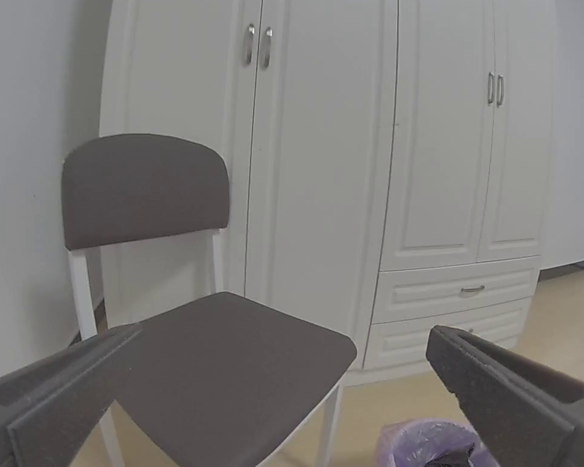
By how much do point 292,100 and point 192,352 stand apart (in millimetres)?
621

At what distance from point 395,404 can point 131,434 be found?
0.82m

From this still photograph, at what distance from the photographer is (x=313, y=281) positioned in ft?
2.99

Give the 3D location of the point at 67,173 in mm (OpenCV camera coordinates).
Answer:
(-370, -86, 438)

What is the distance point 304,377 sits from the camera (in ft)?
1.62

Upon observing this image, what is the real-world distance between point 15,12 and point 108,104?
338 mm

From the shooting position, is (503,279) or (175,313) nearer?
(175,313)

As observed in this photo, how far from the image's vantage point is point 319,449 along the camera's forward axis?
674 millimetres

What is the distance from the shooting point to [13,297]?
639mm

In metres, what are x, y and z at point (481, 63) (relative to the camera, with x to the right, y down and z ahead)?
(0.634, -0.532, 0.829)

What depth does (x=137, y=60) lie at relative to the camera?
0.65 m

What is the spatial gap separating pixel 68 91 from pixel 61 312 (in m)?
0.73

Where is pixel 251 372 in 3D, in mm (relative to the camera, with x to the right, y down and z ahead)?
(-64, 226, 495)

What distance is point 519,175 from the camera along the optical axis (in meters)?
0.98

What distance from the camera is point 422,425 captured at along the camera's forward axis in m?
0.61

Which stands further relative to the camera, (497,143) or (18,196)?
(497,143)

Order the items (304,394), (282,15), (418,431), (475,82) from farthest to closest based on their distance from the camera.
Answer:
(475,82)
(282,15)
(418,431)
(304,394)

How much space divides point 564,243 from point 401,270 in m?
1.89

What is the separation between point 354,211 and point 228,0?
26.26 inches

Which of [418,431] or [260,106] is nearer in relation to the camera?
[418,431]

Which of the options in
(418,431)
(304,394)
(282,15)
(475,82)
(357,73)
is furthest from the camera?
(475,82)

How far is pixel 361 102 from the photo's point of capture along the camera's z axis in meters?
0.79

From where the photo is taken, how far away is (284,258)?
34.38 inches
